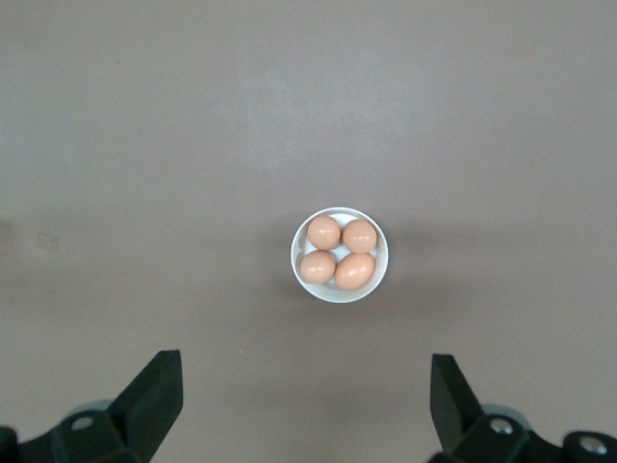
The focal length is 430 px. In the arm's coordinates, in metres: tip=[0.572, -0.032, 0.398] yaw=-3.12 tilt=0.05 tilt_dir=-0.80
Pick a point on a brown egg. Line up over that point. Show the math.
Brown egg: pixel (353, 272)
Spot straight below the gripper: (336, 234)
Error right in the image ≈ 0.020 m
Error up in the image ≈ -0.048 m
Image right, in the arm's axes = (cos(yaw), sin(yaw)) = (cos(-3.12), sin(-3.12)) = (-1.000, -0.022)
Image up, in the arm's axes = (-sin(yaw), cos(yaw)) = (0.022, -1.000)
Move = error right × image right + error up × image up = 0.020 × (-1.000, -0.022) + (-0.048) × (0.022, -1.000) = (-0.021, 0.048) m
Target = tip + move = (0.572, -0.032) + (-0.021, 0.048) = (0.551, 0.016) m
Length of the move = √((-0.021)² + 0.048²) = 0.052 m
Lined up before the move (within 0.02 m)? 0.052 ≥ 0.02, so no
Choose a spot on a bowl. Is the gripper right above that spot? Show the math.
Bowl: pixel (329, 293)
Spot straight below the gripper: (336, 234)
Error right in the image ≈ -0.011 m
Error up in the image ≈ -0.076 m
Image right, in the arm's axes = (cos(yaw), sin(yaw)) = (cos(-3.12), sin(-3.12)) = (-1.000, -0.022)
Image up, in the arm's axes = (-sin(yaw), cos(yaw)) = (0.022, -1.000)
Move = error right × image right + error up × image up = -0.011 × (-1.000, -0.022) + (-0.076) × (0.022, -1.000) = (0.009, 0.076) m
Target = tip + move = (0.572, -0.032) + (0.009, 0.076) = (0.581, 0.044) m
Length of the move = √(0.009² + 0.076²) = 0.077 m
Lined up (within 0.02 m)? 0.077 ≥ 0.02, so no
